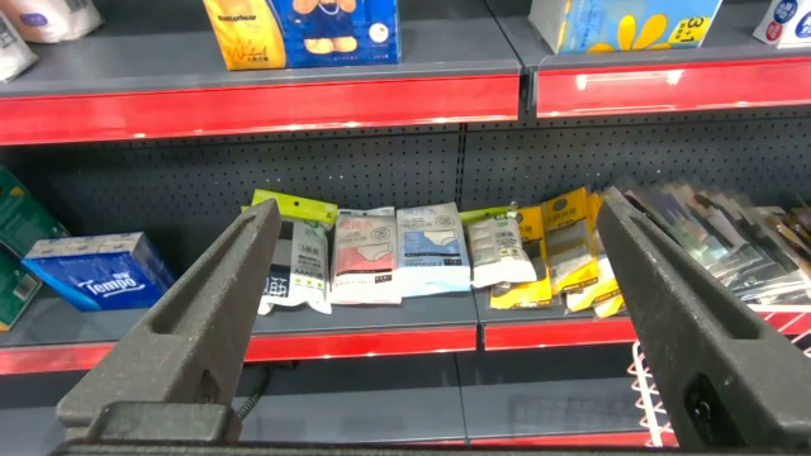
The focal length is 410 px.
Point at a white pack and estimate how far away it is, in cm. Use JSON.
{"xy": [364, 259], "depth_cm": 72.1}
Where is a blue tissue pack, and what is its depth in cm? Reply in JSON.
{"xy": [105, 271], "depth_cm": 62.7}
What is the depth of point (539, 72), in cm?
35.4
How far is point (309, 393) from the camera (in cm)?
100.0
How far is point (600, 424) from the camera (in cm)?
98.3
